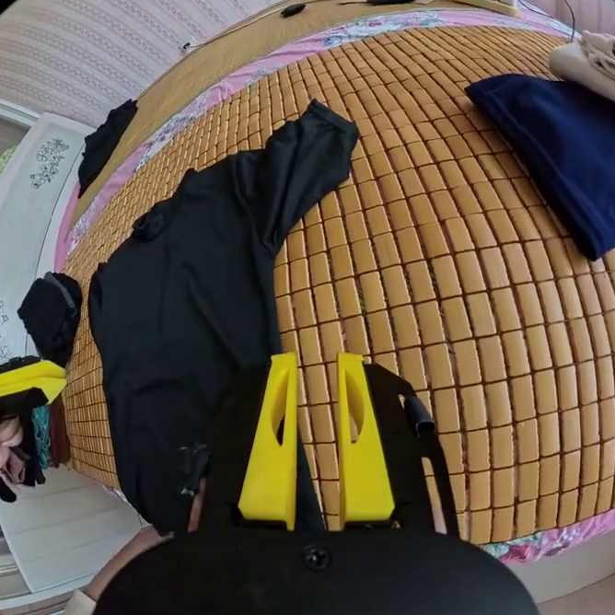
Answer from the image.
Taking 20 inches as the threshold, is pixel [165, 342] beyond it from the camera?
no
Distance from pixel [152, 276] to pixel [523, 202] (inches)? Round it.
around 21 inches
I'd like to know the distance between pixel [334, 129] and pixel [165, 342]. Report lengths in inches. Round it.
around 15 inches
